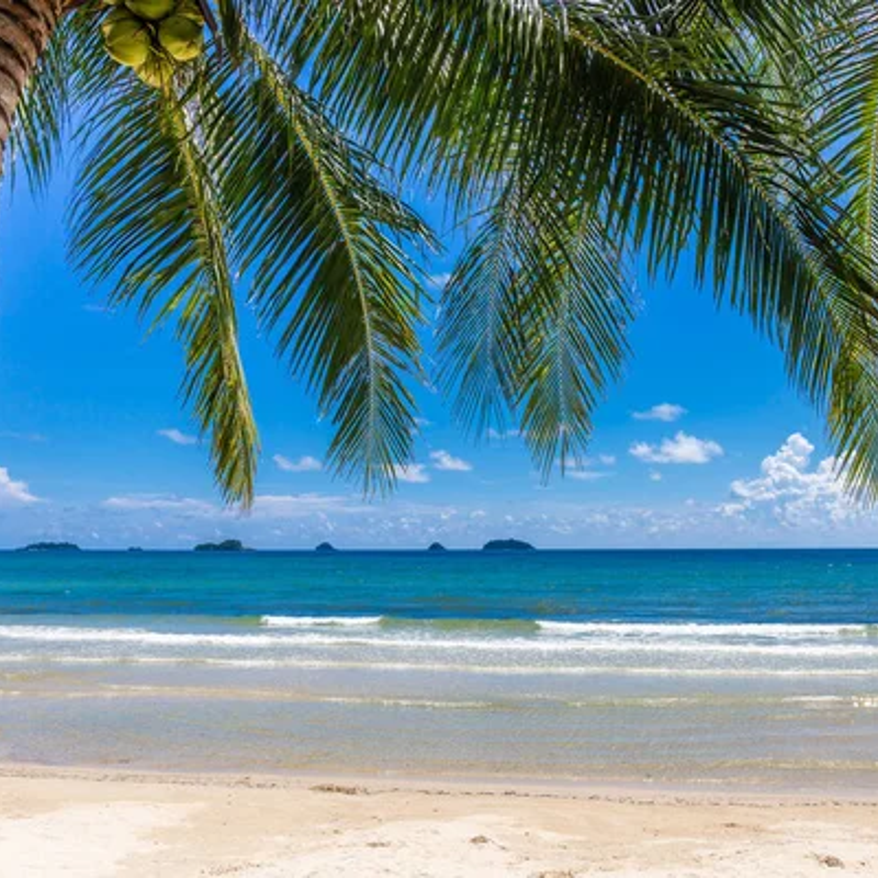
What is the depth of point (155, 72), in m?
3.244
